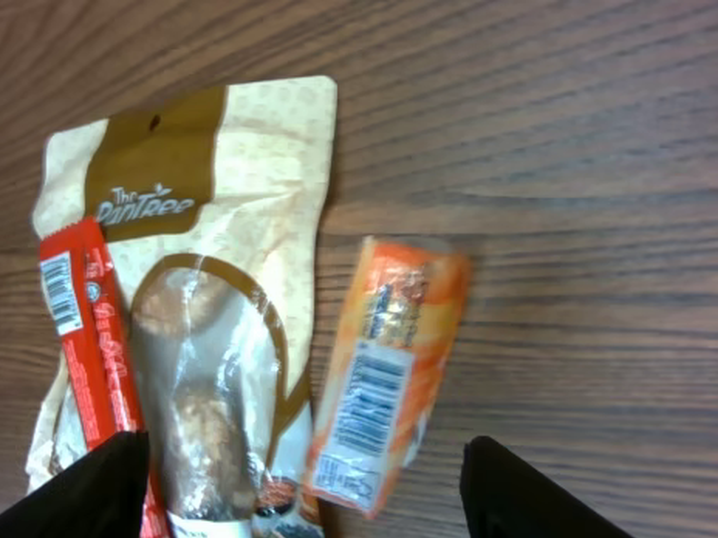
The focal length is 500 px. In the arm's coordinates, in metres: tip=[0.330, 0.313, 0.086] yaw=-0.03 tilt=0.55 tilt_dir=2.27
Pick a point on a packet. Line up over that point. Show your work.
Packet: at (407, 294)
Spot straight below the gripper: (365, 405)
Error right in the image ~ 0.010 m
Error up in the image ~ 0.029 m
Image right, in the arm's axes = (cos(yaw), sin(yaw)) = (cos(-0.03), sin(-0.03)) = (1.000, -0.030)
Image up, in the arm's axes = (-sin(yaw), cos(yaw)) = (0.030, 1.000)
Move = error right * image right + error up * image up = 0.010 * (1.000, -0.030) + 0.029 * (0.030, 1.000) = (0.011, 0.029) m
Target = tip + move = (0.330, 0.313) + (0.011, 0.029) = (0.341, 0.342) m
Length of the move = sqrt(0.011**2 + 0.029**2) = 0.031 m
Lined up to begin with (within 0.02 m)? 0.031 >= 0.02, so no
